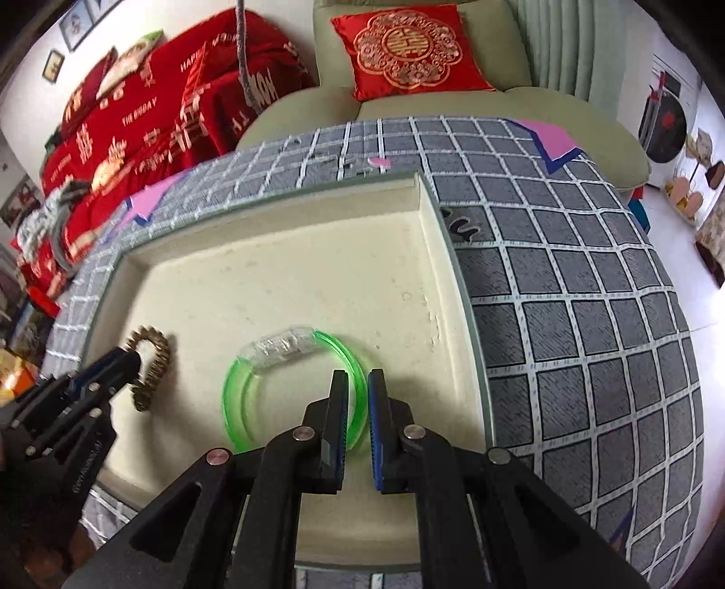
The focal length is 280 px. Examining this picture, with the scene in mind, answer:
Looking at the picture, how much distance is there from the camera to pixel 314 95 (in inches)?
21.77

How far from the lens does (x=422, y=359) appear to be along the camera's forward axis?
13.9 cm

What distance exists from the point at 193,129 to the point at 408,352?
828 mm

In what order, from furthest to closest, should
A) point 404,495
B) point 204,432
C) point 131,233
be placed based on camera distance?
1. point 131,233
2. point 204,432
3. point 404,495

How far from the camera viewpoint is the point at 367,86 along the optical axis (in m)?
0.598

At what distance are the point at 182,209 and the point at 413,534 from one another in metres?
0.366

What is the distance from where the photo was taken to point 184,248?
0.210m

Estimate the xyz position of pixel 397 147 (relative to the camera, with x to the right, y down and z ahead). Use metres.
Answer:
(0.042, -0.164, 0.244)

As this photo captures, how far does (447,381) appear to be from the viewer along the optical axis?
0.428 feet

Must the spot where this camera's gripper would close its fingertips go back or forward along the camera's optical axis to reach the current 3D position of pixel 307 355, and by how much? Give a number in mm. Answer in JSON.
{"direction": "forward", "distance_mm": 20}

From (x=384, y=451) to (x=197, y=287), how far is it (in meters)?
0.191

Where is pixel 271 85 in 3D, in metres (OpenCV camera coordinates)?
(-0.307, -0.827, 0.746)

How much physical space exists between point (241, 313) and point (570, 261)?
0.230 metres

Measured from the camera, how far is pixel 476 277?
157 millimetres

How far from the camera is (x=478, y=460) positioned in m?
0.067

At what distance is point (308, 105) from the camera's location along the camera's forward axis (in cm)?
51.9

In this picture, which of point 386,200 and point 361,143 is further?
point 361,143

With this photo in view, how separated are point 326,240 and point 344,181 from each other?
0.043 m

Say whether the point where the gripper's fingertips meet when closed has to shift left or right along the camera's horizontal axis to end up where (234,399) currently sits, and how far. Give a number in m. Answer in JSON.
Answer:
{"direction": "left", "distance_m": 0.068}

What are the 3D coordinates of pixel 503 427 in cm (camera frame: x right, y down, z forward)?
(7.2, 5.8, 11.4)

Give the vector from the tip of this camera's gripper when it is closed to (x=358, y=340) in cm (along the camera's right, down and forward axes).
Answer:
(0.1, -2.0, 2.1)

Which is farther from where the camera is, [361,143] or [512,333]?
[361,143]

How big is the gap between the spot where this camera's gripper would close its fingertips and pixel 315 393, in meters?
0.024

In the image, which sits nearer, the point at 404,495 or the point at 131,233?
the point at 404,495

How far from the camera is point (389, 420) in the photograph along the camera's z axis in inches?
3.29

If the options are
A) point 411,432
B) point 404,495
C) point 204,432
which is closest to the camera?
point 411,432

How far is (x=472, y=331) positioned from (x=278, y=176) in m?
0.239
